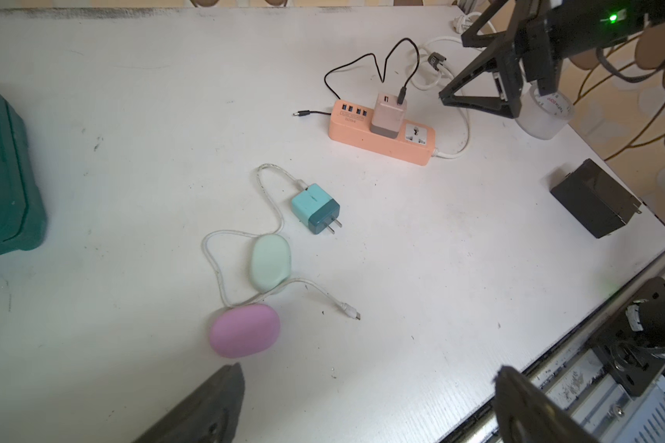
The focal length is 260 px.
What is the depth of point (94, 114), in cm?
32.2
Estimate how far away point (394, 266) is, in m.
0.318
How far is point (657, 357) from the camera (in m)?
0.322
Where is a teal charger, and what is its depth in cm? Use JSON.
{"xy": [316, 207], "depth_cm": 30.1}
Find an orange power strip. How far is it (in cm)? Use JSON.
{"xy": [412, 148], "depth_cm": 37.9}
